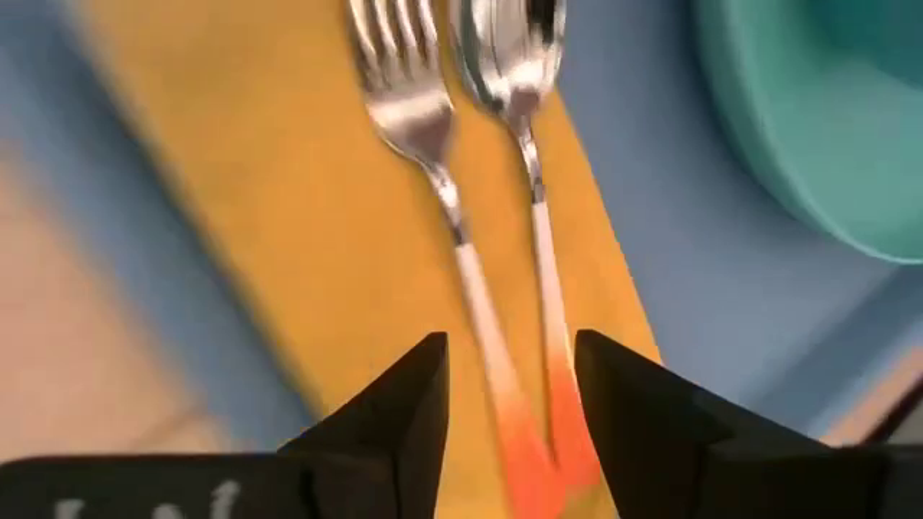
the fork located at (418, 116) range from camera (mm): 140
gripper-frame up/down to the spoon located at (512, 87) (mm; count down as positive): -58
left-right and up-down from the tool axis to the fork located at (418, 116) (mm; positive means left and down): +24, -49
L/R offset from the fingertips to the spoon located at (512, 87) (mm; count left as positive): -4
